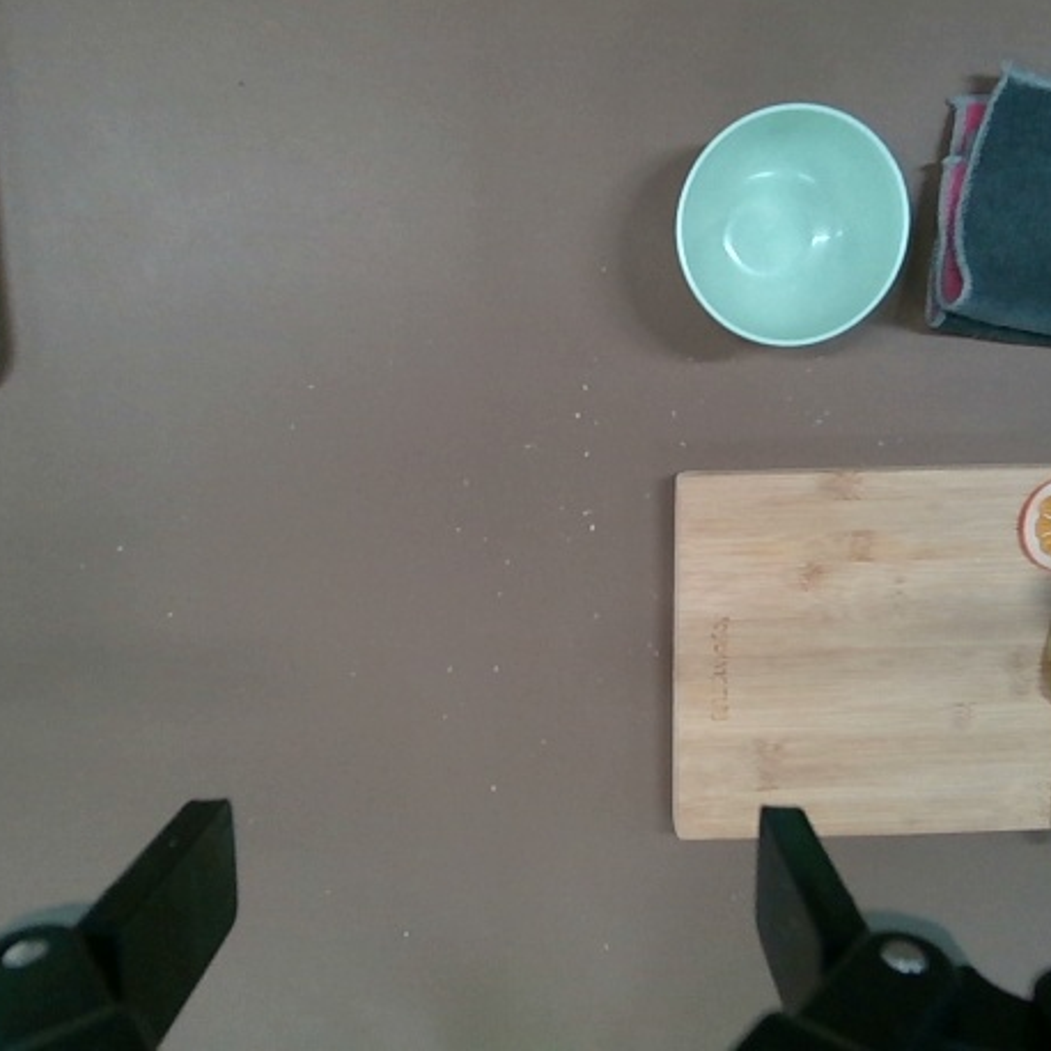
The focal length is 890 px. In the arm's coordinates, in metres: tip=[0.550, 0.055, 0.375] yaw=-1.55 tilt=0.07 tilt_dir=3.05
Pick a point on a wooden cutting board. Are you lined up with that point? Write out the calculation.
Wooden cutting board: pixel (866, 613)
Going straight down, the gripper lands at: (543, 491)
Offset right in the image ~ 0.193 m
Offset up in the image ~ -0.074 m
Image right, in the arm's axes = (cos(yaw), sin(yaw)) = (cos(-1.55), sin(-1.55)) = (0.021, -1.000)
Image up, in the arm's axes = (-sin(yaw), cos(yaw)) = (1.000, 0.021)
Move = offset right * image right + offset up * image up = 0.193 * (0.021, -1.000) + (-0.074) * (1.000, 0.021) = (-0.070, -0.195) m
Target = tip + move = (0.550, 0.055) + (-0.070, -0.195) = (0.480, -0.140) m
Distance to move = sqrt((-0.070)**2 + (-0.195)**2) = 0.207 m
Lined up (within 0.02 m)? 0.207 >= 0.02, so no
